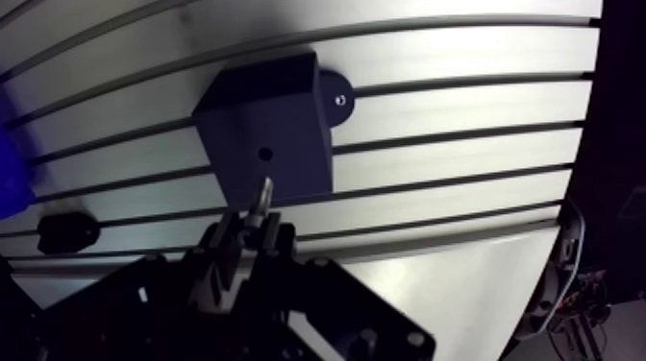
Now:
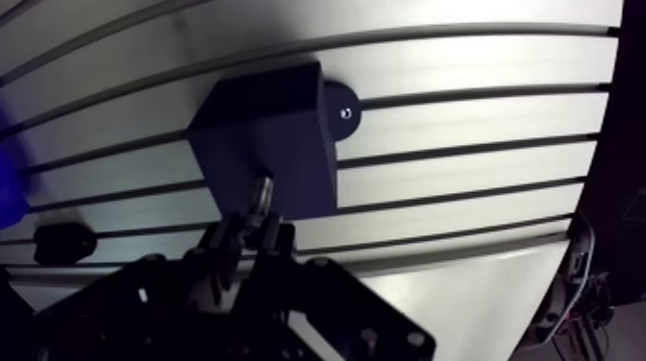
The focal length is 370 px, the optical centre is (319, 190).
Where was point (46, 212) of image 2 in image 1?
[51, 202]
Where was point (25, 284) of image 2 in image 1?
[27, 277]
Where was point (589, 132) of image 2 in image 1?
[575, 119]
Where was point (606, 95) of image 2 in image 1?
[589, 83]
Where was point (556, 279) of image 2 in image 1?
[548, 266]
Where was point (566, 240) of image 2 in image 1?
[557, 226]
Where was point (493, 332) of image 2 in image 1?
[488, 320]
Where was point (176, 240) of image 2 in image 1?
[180, 226]
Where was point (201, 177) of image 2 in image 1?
[207, 163]
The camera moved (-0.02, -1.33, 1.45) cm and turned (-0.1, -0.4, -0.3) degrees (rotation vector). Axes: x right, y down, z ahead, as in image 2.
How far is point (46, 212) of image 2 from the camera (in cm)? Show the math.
Same point in image 1: (51, 202)
Lens distortion: too large to triangulate
Depth by eye ≈ 33.8 cm
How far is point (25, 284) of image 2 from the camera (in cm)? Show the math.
Same point in image 1: (27, 277)
Lens distortion: too large to triangulate
Depth by eye ≈ 42.6 cm
